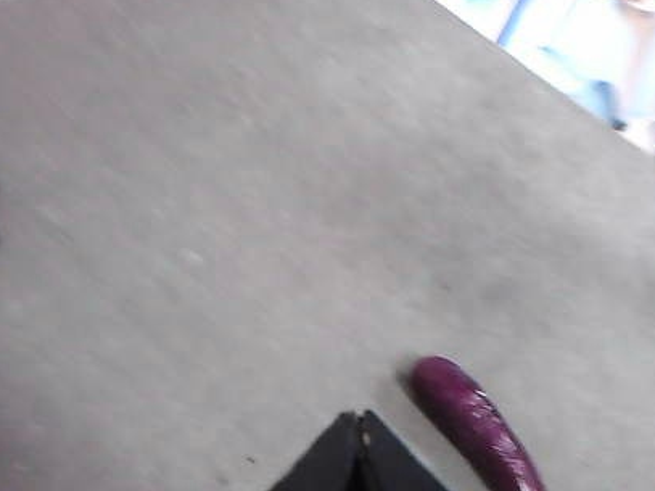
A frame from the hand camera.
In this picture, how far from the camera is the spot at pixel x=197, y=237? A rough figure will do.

Estimated at 63 cm.

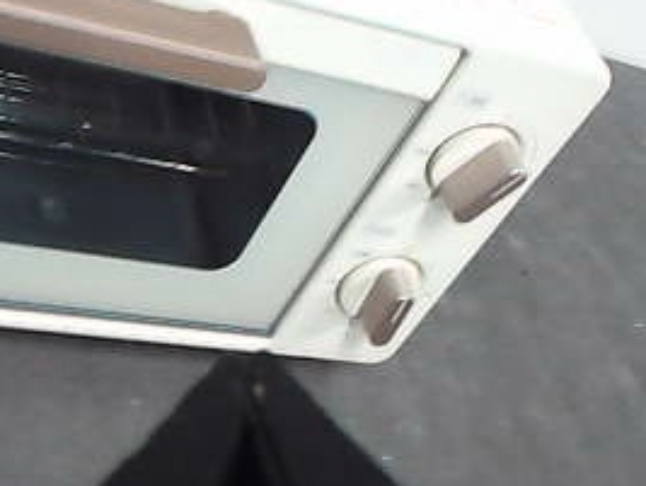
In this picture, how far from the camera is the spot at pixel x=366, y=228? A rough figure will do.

Estimated at 43 cm.

